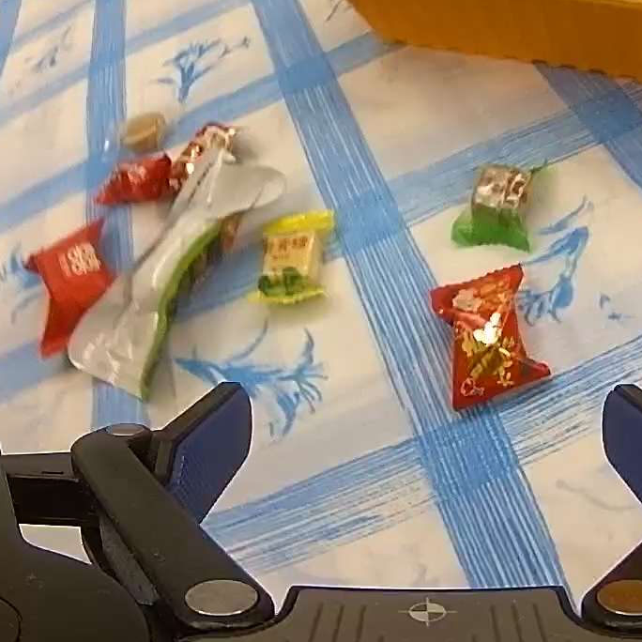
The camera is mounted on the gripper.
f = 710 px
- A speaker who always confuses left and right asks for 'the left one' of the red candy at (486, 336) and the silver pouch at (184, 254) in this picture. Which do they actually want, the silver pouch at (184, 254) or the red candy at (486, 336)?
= the red candy
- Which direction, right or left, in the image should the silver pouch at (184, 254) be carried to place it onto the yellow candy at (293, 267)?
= right
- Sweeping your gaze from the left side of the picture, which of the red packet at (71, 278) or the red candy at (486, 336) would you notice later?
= the red candy
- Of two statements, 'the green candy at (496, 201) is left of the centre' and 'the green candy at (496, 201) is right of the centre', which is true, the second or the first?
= the second
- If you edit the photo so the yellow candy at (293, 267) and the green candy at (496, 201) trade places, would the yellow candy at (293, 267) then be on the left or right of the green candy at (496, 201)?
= right
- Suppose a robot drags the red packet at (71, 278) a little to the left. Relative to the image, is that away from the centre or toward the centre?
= away from the centre
